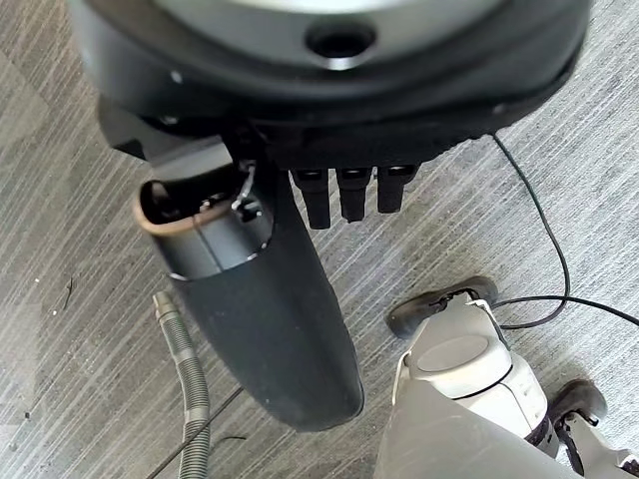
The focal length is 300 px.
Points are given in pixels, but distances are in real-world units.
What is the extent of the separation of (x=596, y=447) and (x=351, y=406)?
1.811ft

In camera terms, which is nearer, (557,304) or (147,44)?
(147,44)

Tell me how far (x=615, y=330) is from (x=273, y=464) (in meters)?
0.697

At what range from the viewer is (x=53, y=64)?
0.788 metres

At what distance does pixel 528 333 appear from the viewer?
52.6 centimetres

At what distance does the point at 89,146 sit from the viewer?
758 mm

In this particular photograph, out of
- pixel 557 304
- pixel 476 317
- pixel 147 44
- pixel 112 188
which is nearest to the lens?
pixel 147 44

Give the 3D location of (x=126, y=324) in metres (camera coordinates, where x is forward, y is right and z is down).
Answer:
(0.740, -0.477, 0.188)

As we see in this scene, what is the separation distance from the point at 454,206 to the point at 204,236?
563 millimetres

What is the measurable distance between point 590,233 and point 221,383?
768mm

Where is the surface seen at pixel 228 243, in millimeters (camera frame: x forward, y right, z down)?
(61, -19, -1)

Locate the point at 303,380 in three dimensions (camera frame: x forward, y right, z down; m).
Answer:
(0.080, -0.004, 0.035)

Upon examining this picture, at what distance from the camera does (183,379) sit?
686 mm

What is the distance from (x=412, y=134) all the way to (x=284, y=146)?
0.027 metres

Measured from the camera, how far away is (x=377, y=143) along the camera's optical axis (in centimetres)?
6.4

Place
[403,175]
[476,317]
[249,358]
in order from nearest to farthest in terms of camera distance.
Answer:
[249,358], [403,175], [476,317]

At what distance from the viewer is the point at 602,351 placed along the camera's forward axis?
0.500 meters

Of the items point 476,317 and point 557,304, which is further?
point 557,304

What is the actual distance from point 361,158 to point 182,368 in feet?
2.485

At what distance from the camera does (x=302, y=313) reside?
75 mm

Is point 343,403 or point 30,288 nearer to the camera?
point 343,403

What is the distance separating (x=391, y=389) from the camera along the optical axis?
1.900 feet

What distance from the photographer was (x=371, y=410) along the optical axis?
0.589 meters
